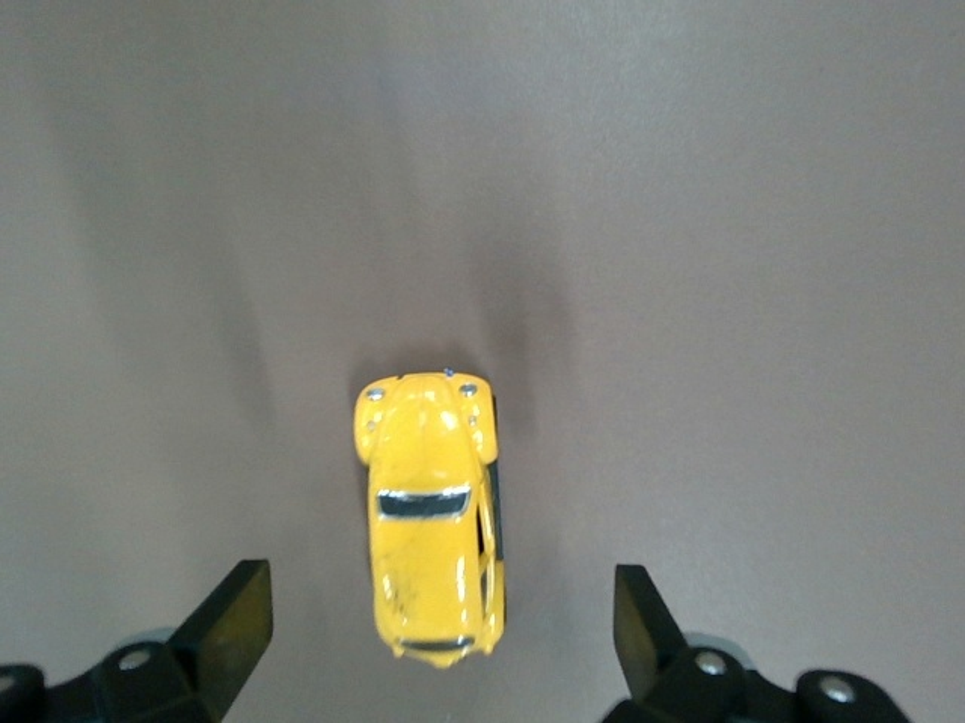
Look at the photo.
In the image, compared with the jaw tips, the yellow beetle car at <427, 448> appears higher.
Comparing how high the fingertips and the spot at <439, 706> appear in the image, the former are higher.
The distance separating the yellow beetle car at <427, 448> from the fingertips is 3.9 centimetres.
